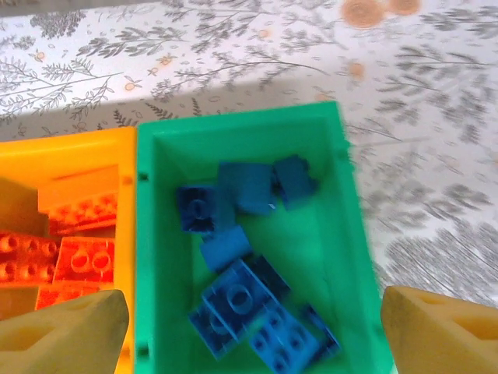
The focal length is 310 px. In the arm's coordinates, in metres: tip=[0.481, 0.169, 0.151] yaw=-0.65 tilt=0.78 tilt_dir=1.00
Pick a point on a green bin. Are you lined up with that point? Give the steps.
Green bin: at (331, 227)
Spot straight below the gripper: (266, 298)
Error right in the image ≈ 0.041 m
Error up in the image ≈ 0.041 m
Image right, in the arm's axes = (cos(yaw), sin(yaw)) = (cos(-0.65), sin(-0.65)) = (0.796, -0.605)
Image up, in the arm's axes = (-sin(yaw), cos(yaw)) = (0.605, 0.796)
Move = error right × image right + error up × image up = 0.041 × (0.796, -0.605) + 0.041 × (0.605, 0.796) = (0.057, 0.008) m
Goal = tip + move = (0.481, 0.169) + (0.057, 0.008) = (0.538, 0.177) m
Length of the move = √(0.057² + 0.008²) = 0.058 m
Lined up (within 0.02 m)? 0.058 ≥ 0.02, so no
